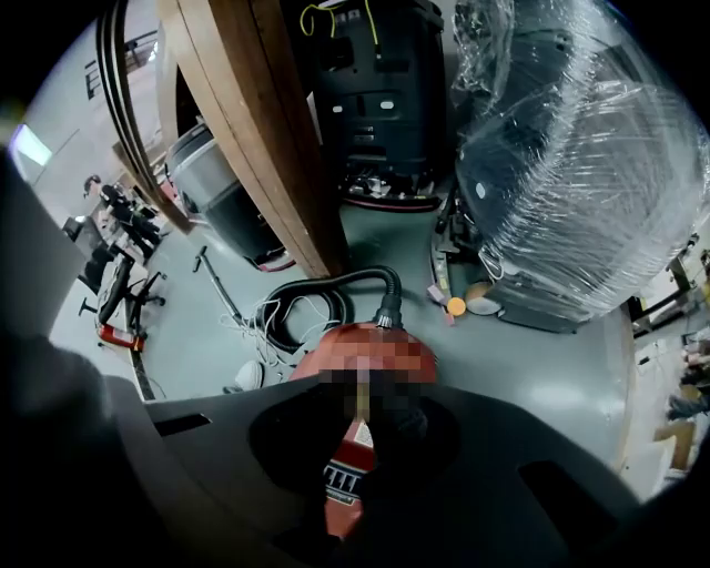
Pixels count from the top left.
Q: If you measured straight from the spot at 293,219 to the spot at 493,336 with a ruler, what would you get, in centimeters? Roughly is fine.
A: ~81 cm
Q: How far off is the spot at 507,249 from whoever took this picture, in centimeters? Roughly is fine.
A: I'd estimate 33 cm.
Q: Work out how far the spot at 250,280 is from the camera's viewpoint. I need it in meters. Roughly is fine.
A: The camera is 0.87 m from the spot at 250,280.
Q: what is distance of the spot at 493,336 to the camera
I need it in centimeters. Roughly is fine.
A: Estimated at 56 cm.
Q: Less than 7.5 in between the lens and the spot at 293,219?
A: no
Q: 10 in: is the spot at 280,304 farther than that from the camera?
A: yes
